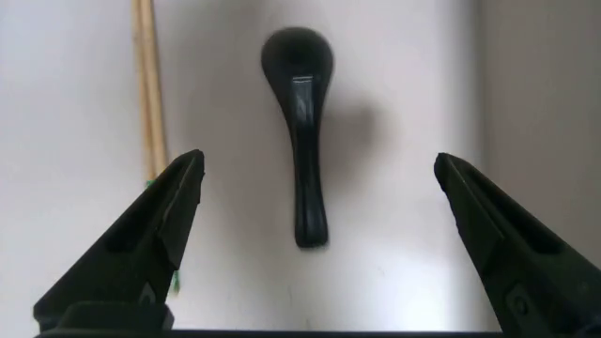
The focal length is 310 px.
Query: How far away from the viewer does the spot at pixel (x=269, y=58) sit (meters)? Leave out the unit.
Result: 0.194
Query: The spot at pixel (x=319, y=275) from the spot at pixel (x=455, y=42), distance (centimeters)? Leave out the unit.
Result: 18.2
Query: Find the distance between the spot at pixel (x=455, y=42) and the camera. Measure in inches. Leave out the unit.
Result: 8.0
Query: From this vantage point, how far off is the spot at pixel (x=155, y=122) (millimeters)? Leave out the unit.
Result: 202
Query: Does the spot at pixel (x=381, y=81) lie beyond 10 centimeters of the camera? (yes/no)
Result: Yes
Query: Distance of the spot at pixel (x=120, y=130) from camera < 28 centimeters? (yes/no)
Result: Yes
